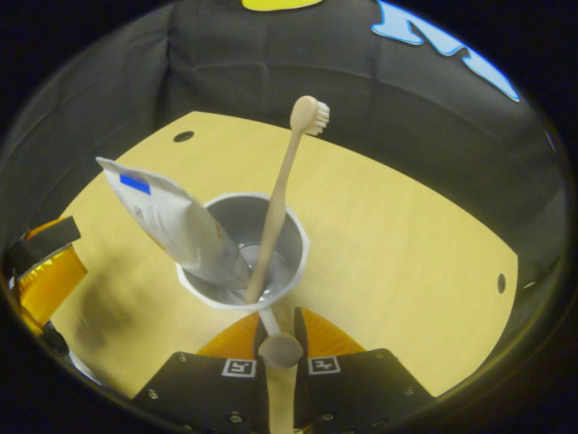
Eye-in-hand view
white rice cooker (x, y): no white rice cooker in this image
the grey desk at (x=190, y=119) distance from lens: grey desk not found
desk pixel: (x=404, y=241)
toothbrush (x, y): (x=278, y=199)
